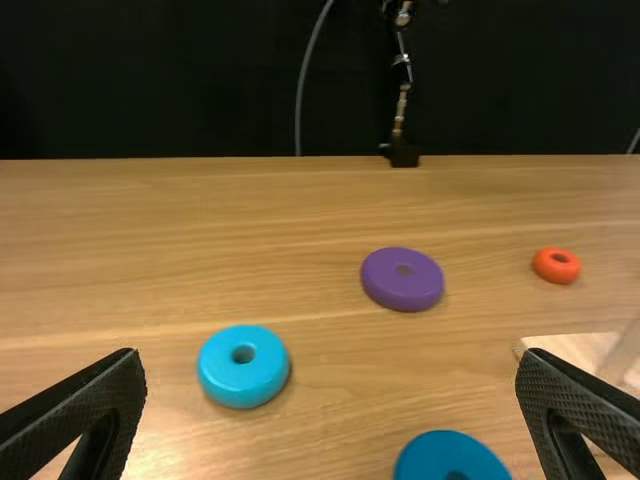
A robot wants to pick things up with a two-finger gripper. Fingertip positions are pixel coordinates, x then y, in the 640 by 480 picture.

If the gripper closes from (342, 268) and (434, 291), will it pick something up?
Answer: No

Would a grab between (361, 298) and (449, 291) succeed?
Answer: Yes

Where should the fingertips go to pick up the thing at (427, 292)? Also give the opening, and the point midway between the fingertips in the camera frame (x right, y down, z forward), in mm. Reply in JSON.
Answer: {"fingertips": [[354, 272], [448, 295]], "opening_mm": 90, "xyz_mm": [72, 43, 368]}

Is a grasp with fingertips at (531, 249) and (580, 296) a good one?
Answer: Yes

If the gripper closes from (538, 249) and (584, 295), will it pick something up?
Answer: Yes

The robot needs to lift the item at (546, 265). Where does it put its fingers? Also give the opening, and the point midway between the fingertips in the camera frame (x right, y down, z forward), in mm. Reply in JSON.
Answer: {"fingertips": [[521, 257], [588, 285]], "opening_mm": 65, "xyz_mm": [238, 34, 402]}

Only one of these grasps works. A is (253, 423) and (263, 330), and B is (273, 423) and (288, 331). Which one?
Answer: A

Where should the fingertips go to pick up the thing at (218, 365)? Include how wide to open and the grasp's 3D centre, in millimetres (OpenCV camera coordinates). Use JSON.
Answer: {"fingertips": [[181, 379], [301, 363]], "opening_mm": 82, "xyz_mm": [-56, 94, 274]}

